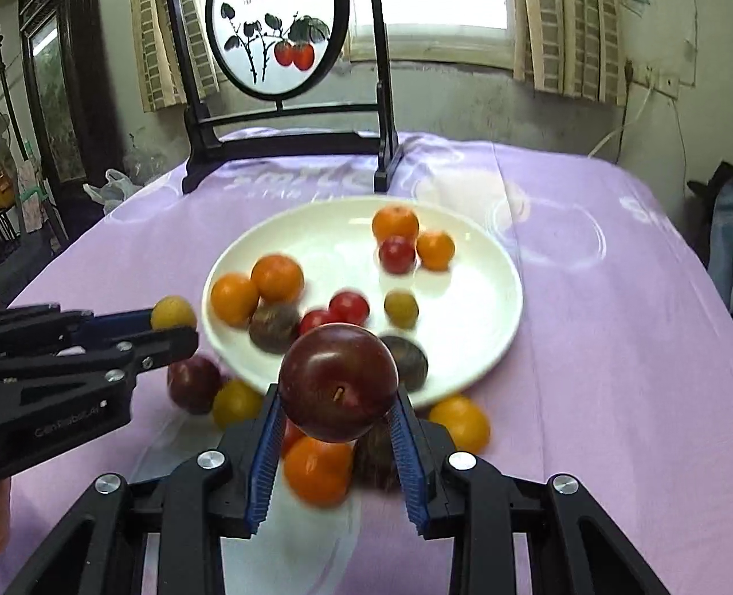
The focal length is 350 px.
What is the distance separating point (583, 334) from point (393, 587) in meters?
0.23

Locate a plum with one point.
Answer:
(339, 382)

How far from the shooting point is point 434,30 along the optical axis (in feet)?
2.74

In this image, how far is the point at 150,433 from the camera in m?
0.20

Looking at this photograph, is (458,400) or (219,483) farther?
(458,400)

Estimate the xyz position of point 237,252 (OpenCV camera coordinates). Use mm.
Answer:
(-120, -42, 314)

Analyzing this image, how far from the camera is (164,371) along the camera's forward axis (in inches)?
9.77

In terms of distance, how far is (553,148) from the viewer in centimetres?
95.2

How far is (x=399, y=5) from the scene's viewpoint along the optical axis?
2.701ft

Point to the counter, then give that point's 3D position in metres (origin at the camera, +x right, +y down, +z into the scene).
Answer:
(623, 373), at (0.199, 0.056, 0.215)

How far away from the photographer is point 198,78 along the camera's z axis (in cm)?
95.7

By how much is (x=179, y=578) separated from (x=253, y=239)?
0.32 meters

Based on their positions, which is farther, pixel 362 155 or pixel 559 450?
pixel 362 155

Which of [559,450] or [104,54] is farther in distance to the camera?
[104,54]

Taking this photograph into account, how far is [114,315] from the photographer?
151mm

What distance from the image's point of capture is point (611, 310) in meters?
0.26

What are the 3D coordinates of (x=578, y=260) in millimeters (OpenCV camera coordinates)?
(219, -39, 316)

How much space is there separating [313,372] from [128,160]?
175.8cm

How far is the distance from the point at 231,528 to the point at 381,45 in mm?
515
